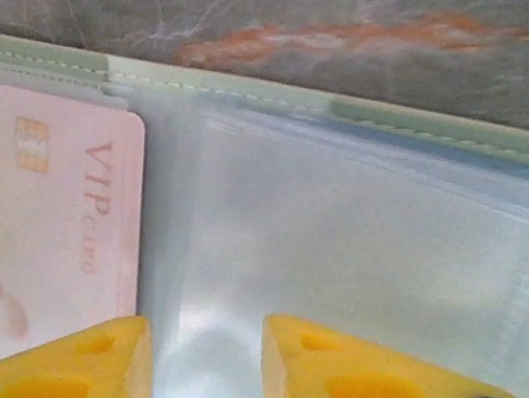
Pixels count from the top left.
<question>which direction should the robot hand go, and how much, to face the pale pink VIP card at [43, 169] straight on</question>
<answer>Left 3.6 cm, then up 1.2 cm</answer>
<question>how far forward along the gripper's axis is the pale pink VIP card relative to the finger tips</question>
<answer>About 3.7 cm</answer>
<question>Which way should the end effector shift to line up with the card holder at [475, 247], left or right?</question>
<answer>Right</answer>
<question>How far ahead, along the approach direction, is the card holder at [475, 247] from the gripper fingers?</question>
<answer>About 0.6 cm</answer>
<question>My hand camera: how far up or down to the card holder at [475, 247] from my aim?</question>
<answer>Up 1.5 cm</answer>
